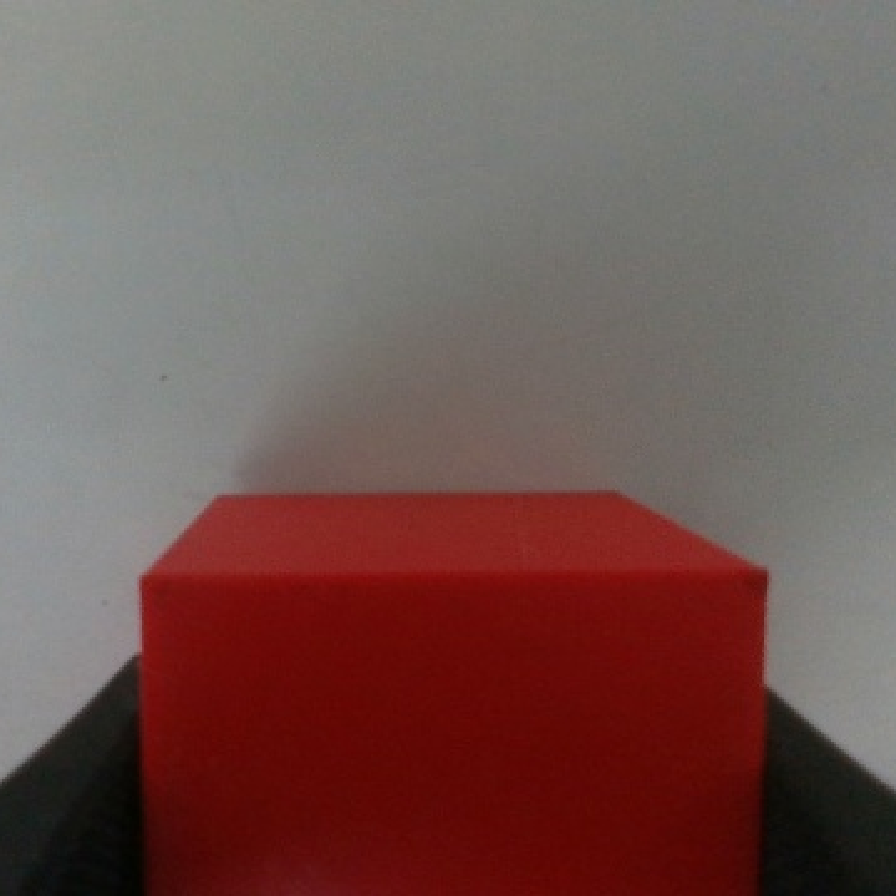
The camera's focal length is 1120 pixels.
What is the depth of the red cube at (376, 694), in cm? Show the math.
Physical size ~ 5.0 cm
Edge pixels: (143, 694), (762, 694)
Size in the image = 762 - 143 = 619 px
Depth = focal length * physical size / size in the image = 1120 * 5.0 / 619 = 9.0 cm
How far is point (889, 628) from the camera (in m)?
0.141
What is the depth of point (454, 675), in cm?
9.1
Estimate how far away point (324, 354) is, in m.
0.140
